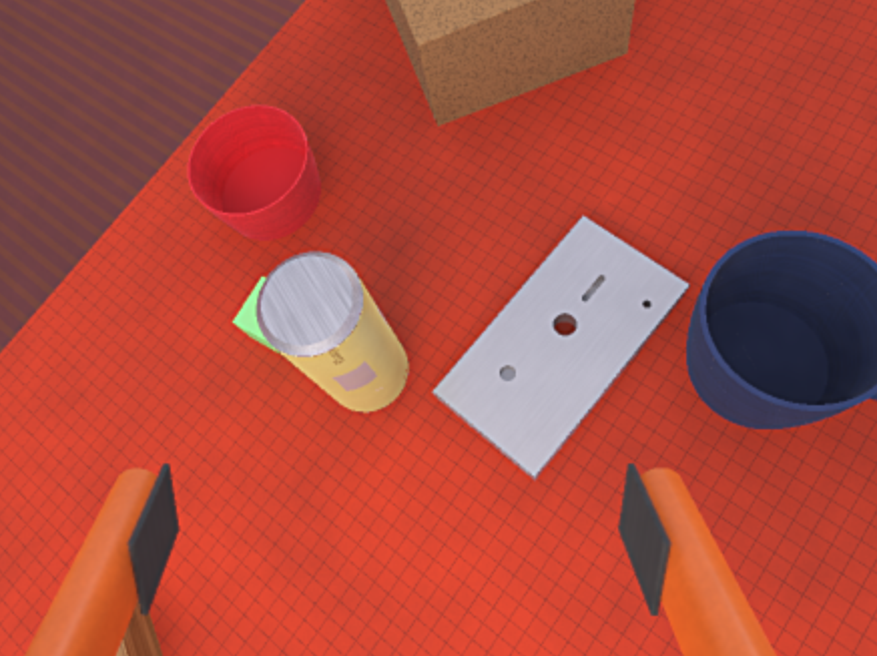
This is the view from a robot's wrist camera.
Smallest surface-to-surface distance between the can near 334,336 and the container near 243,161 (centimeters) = 8.4 centimetres
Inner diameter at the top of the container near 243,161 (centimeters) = 8.1 centimetres
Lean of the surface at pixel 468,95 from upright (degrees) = 0 deg
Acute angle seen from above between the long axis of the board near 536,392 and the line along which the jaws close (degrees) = 48 deg
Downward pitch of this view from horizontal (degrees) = 71 deg
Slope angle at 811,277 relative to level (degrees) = 86 deg
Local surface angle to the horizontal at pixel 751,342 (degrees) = 0 deg
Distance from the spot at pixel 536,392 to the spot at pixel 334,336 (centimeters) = 14.8 centimetres
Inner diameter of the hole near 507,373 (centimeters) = 1.0 centimetres
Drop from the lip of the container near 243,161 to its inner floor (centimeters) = 4.5 centimetres
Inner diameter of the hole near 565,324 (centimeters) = 1.4 centimetres
